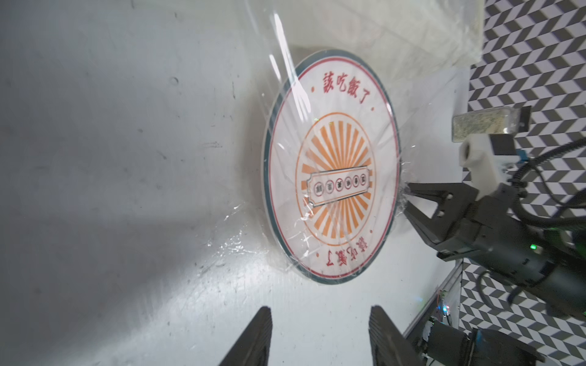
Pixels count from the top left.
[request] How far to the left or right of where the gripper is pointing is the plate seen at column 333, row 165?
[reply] right by 3.1 cm
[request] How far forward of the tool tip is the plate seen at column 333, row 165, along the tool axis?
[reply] approx. 11.5 cm
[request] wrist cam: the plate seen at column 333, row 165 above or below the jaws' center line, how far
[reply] up by 2.1 cm
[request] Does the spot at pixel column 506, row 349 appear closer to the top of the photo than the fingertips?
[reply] no
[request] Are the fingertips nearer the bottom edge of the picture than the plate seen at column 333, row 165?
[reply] yes
